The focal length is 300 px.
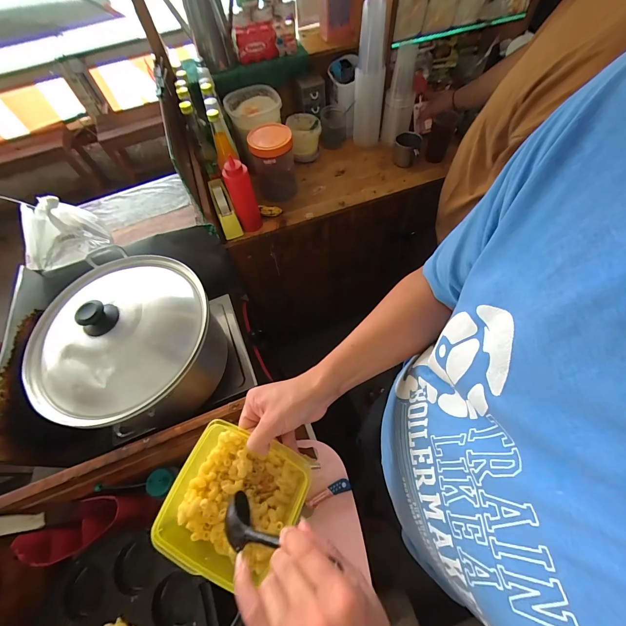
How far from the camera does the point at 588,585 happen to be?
165 millimetres

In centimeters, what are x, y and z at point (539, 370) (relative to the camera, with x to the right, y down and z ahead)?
(14.6, 3.7, 19.3)

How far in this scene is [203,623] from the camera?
410 millimetres

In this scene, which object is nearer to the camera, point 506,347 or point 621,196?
point 621,196

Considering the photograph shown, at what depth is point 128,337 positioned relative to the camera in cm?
50.0

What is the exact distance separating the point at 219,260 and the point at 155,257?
235mm

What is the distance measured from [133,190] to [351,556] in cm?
137.7

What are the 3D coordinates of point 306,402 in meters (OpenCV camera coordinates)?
(-0.008, 0.103, 0.341)

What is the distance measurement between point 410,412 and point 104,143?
2.755 metres

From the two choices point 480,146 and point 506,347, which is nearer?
point 506,347

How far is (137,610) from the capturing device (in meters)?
0.429

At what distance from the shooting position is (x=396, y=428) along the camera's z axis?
0.386m

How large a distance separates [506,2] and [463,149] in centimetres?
55.6

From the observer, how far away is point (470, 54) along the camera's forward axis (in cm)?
104.0

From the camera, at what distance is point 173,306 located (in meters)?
0.586

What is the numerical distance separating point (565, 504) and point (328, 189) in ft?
3.101

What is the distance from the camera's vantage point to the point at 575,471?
0.578ft

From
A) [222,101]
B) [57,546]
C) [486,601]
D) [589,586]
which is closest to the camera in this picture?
[589,586]

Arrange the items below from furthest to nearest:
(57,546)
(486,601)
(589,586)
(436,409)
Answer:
(57,546), (436,409), (486,601), (589,586)

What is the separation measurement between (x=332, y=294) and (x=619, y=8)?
37.55 inches

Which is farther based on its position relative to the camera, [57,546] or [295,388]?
[57,546]

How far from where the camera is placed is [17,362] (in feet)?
1.718

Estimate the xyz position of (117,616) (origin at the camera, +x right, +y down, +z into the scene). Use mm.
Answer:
(-279, 431, 425)
